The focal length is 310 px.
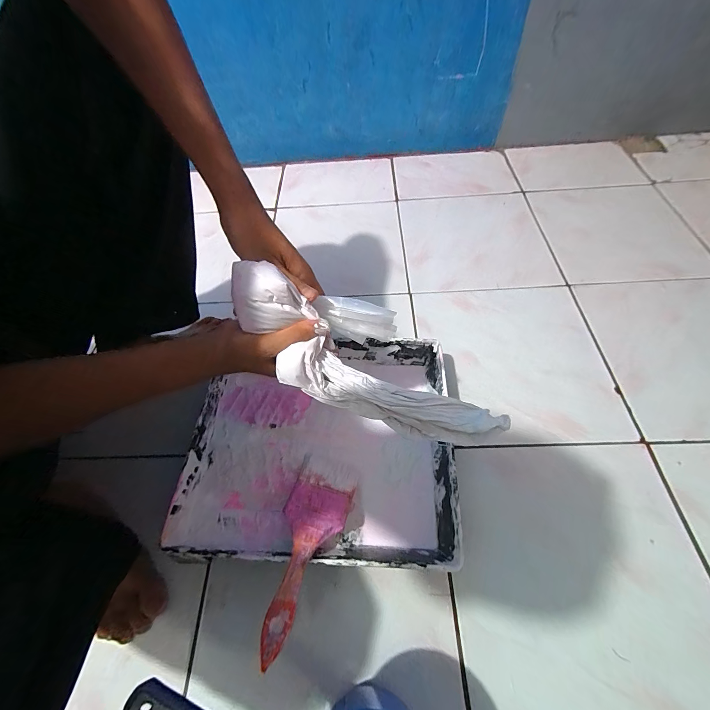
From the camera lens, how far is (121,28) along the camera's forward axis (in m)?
0.236

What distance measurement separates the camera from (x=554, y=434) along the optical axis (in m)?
0.452

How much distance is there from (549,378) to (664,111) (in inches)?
32.30

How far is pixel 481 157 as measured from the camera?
81.4 cm

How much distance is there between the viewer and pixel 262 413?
46.0 centimetres

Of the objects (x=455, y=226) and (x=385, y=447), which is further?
(x=455, y=226)

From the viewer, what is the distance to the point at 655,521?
0.390 meters

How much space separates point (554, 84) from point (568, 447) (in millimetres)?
825

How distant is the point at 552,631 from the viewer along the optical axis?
0.345 metres

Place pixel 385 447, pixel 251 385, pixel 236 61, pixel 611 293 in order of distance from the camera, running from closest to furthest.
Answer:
pixel 385 447 < pixel 251 385 < pixel 611 293 < pixel 236 61

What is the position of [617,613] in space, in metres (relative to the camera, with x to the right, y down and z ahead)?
(0.297, 0.292, 0.351)

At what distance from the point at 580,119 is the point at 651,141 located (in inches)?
8.31

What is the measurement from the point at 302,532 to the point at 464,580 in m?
0.208

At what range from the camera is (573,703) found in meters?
0.313

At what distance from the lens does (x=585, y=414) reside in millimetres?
463

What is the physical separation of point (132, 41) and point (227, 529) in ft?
1.577

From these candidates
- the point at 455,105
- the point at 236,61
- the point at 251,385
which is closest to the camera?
the point at 251,385

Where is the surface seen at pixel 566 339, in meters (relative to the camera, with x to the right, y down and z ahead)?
(0.368, -0.027, 0.539)

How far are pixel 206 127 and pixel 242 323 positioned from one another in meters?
0.168

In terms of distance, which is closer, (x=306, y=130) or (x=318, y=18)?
(x=318, y=18)

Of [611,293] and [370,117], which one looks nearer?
[611,293]

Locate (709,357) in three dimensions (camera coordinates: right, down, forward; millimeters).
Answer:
(566, 4, 494)

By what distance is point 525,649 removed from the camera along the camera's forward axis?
1.107 ft
